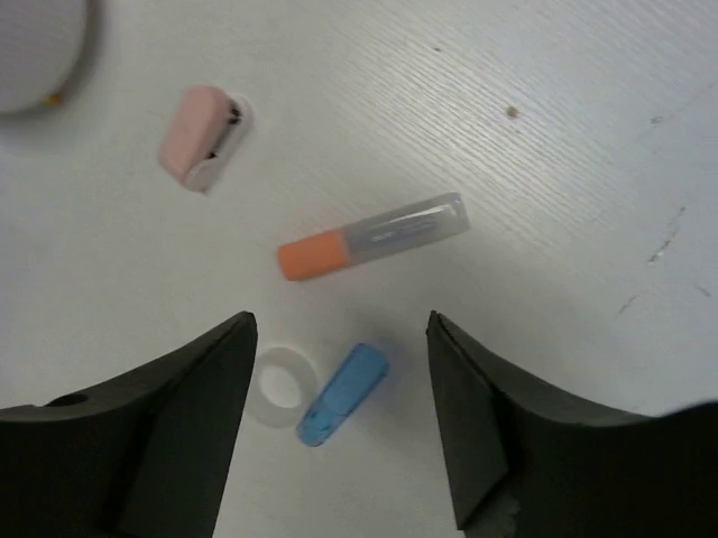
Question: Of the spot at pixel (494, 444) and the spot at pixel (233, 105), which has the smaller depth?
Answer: The spot at pixel (494, 444)

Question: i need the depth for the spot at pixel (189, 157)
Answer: 25.8 cm

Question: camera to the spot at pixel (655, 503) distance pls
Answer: 4.2 cm

